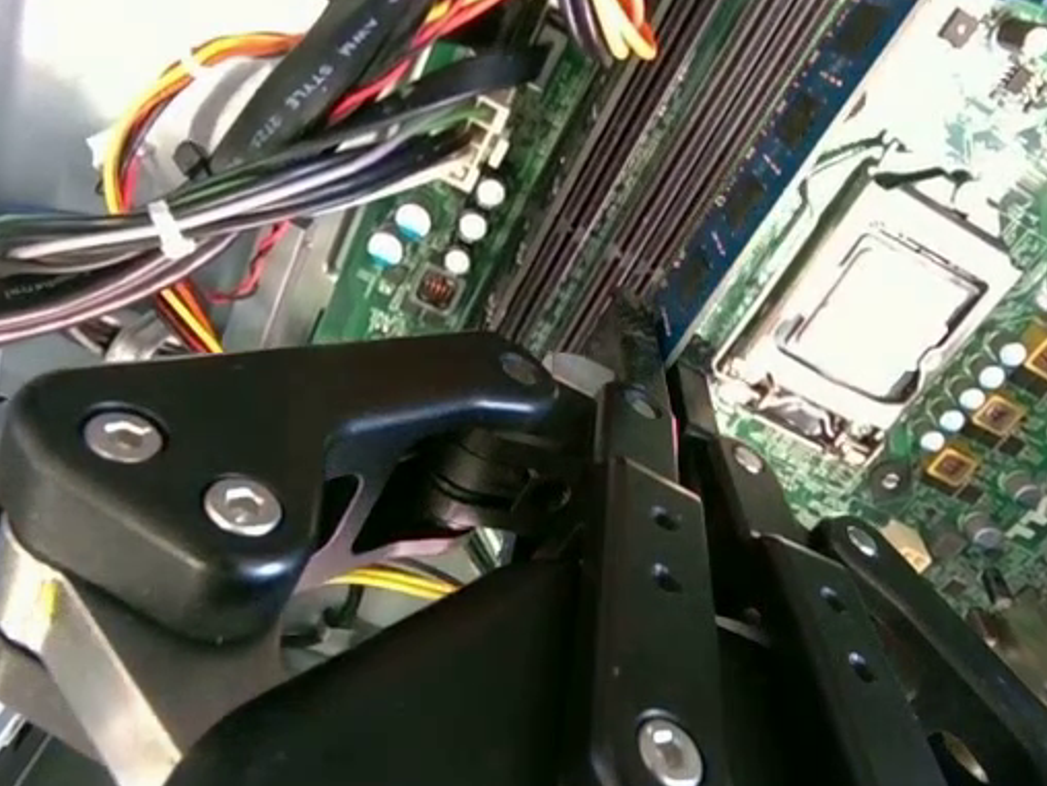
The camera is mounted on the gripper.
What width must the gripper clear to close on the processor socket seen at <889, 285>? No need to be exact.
6 centimetres
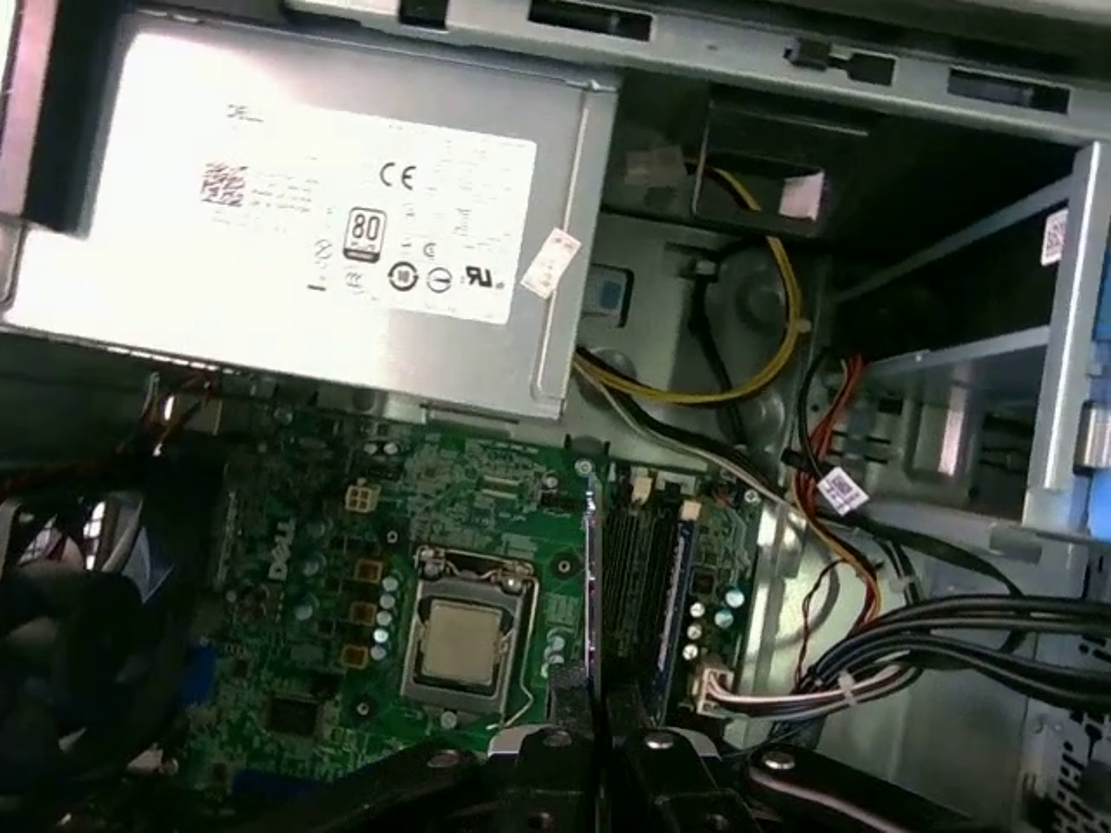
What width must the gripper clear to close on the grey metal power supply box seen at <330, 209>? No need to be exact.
8 centimetres
